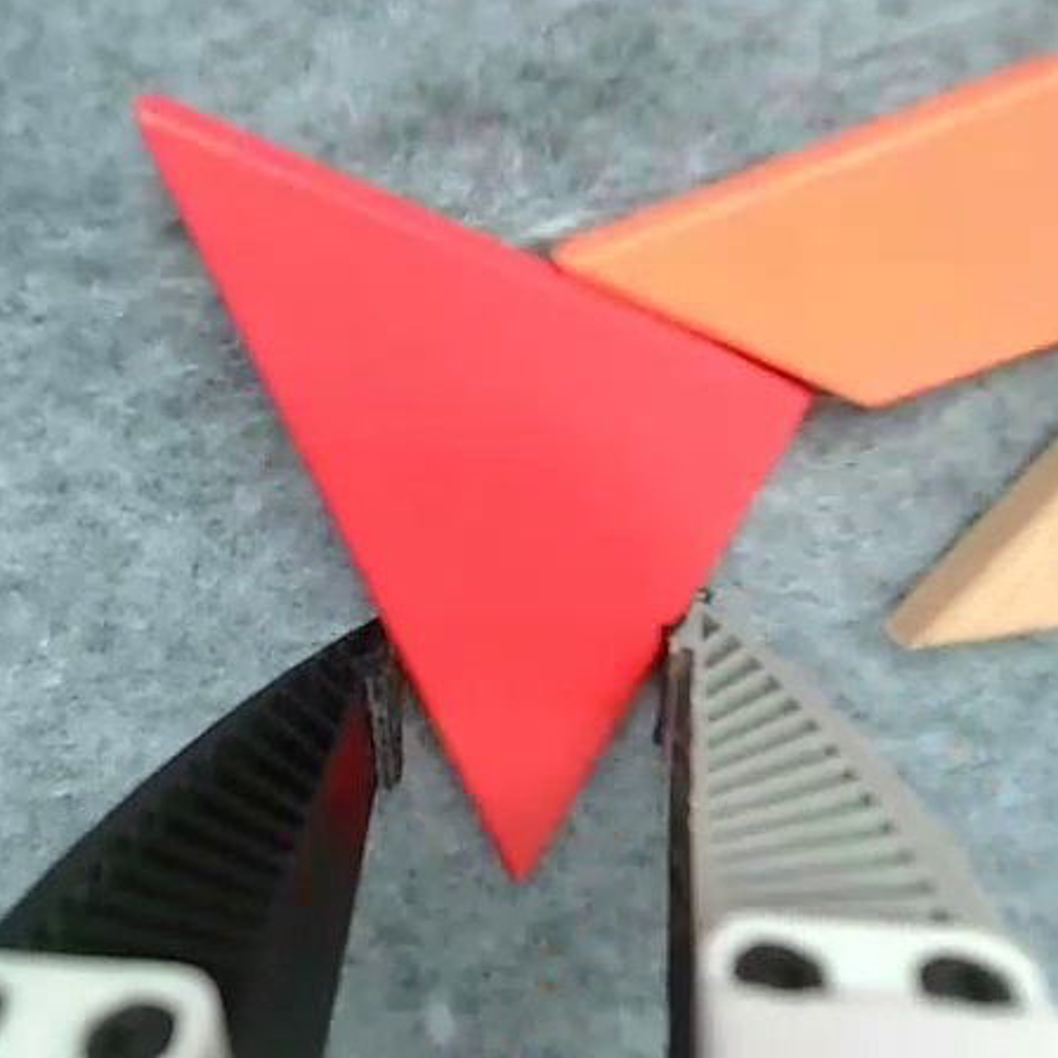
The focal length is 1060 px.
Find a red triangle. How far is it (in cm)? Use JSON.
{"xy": [539, 461], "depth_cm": 10.3}
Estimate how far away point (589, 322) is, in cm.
9.8
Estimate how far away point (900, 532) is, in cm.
11.6
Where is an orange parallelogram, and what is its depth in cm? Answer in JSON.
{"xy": [1026, 209], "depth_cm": 9.2}
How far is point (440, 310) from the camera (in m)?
0.10
